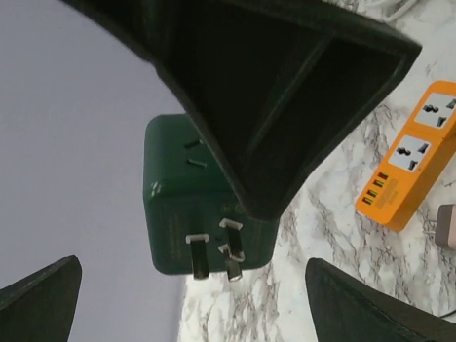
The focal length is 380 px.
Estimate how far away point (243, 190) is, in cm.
13.6
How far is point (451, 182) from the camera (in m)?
0.39
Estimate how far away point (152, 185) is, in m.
0.15
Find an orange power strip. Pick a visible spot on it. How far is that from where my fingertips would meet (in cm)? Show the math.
Where the fingertips would meet: at (192, 267), depth ≈ 14.9 cm
Orange power strip: at (424, 146), depth ≈ 38.9 cm
Ahead = object depth - fingertip depth = 38.9 - 14.9 = 24.0 cm
Right of the fingertips ≈ 22.7 cm
Down from the fingertips ≈ -9.3 cm
Straight-line distance = √(ahead² + right² + down²) = √(24.0² + 22.7² + (-9.3)²) = 34.3 cm
